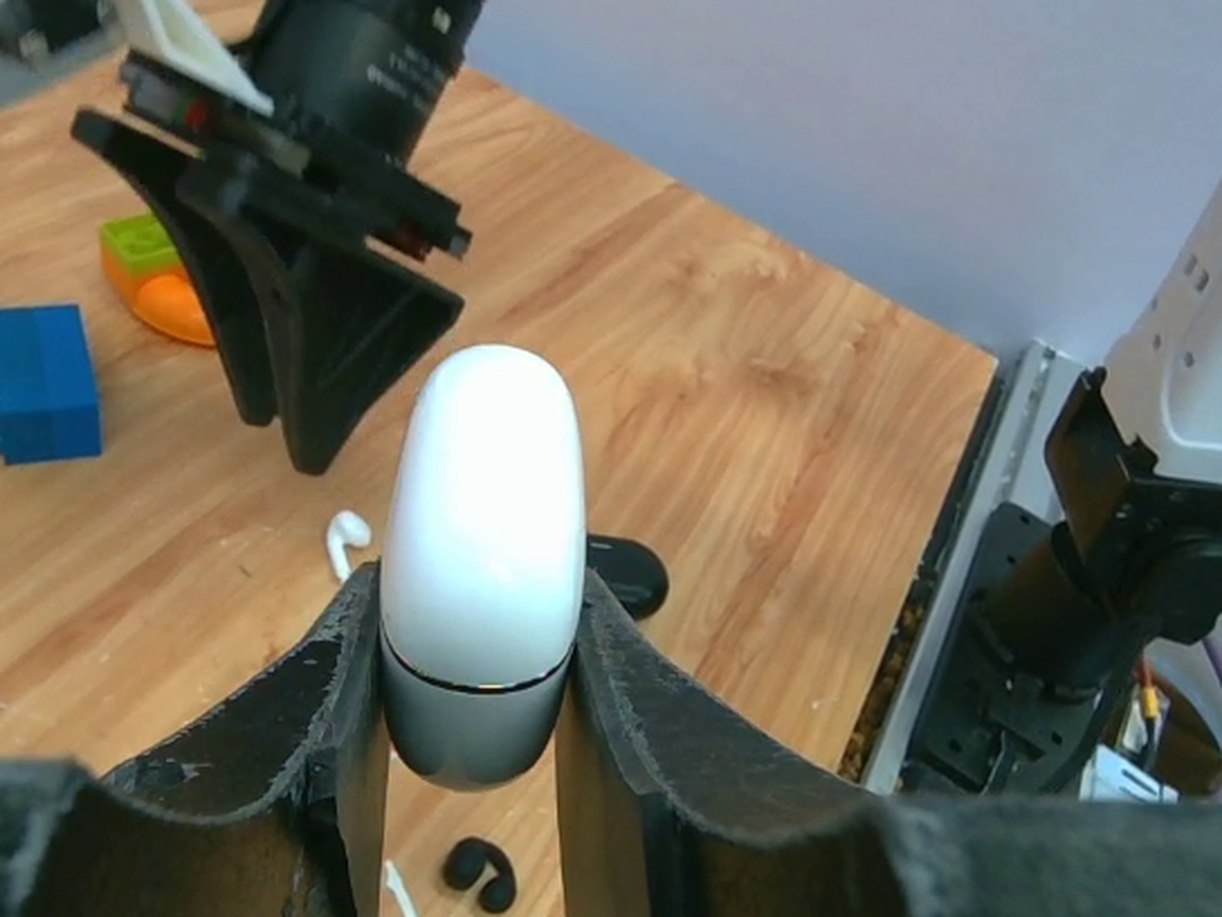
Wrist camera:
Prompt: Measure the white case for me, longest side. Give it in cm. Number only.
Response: 5.3

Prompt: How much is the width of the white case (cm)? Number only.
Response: 2.3

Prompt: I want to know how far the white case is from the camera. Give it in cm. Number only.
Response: 10.6

